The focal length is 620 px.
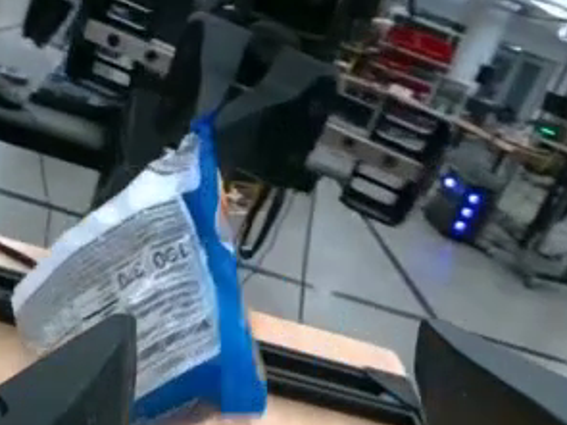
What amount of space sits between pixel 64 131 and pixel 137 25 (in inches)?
31.74

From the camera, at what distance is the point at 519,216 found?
5456mm

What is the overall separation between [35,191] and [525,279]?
3698 millimetres

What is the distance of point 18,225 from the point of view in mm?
2539

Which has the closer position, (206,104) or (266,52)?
(206,104)

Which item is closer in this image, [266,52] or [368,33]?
[266,52]

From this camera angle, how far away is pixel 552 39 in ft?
17.696

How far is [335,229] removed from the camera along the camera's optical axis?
4.365 meters

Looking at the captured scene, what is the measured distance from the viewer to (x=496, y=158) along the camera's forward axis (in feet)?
17.311

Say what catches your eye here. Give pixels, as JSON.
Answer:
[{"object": "bag", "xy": [145, 299]}]

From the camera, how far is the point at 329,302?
3205 mm

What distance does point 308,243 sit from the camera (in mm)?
3889

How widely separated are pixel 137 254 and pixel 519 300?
4.543 metres

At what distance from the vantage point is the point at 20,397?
0.070 metres

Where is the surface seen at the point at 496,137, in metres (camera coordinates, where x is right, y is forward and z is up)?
(1.679, 5.193, 0.591)

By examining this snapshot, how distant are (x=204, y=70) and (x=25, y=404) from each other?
8.22 inches

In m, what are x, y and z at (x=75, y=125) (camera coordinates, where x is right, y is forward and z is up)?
(-0.366, 1.077, 0.152)
